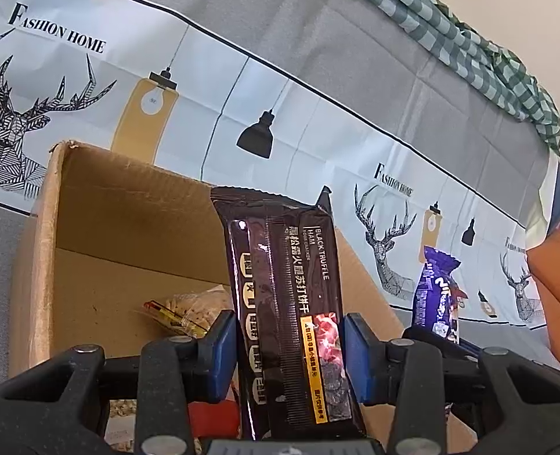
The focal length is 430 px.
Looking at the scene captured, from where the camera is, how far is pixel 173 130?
0.54 metres

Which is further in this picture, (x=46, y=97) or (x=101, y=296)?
(x=46, y=97)

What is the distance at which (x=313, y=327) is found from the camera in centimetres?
15.0

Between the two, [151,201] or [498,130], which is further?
[498,130]

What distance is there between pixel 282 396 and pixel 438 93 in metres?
0.76

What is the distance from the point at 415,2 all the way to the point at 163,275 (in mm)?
586

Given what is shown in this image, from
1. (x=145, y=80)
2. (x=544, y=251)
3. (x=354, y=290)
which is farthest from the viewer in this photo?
(x=544, y=251)

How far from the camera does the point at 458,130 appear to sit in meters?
0.83

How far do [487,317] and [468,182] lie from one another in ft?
1.04

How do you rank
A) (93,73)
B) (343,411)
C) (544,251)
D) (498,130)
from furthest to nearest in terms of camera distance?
(544,251), (498,130), (93,73), (343,411)

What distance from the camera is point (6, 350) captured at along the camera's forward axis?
26.0 cm

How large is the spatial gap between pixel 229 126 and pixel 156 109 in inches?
4.30

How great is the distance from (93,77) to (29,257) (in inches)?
12.04

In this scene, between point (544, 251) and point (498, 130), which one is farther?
point (544, 251)

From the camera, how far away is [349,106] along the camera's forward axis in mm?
671

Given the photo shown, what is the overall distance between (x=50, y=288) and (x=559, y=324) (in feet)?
4.22

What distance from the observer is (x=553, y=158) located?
1156 millimetres

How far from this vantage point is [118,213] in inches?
12.90

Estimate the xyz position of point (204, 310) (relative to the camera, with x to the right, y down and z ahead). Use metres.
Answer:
(-0.057, 0.062, 0.320)

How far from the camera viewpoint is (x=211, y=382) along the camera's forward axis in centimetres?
9.9

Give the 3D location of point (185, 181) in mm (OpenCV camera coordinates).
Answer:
(-74, -36, 333)

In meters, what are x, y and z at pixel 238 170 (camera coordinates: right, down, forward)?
(-0.059, -0.080, 0.610)

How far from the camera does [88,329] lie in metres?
0.29
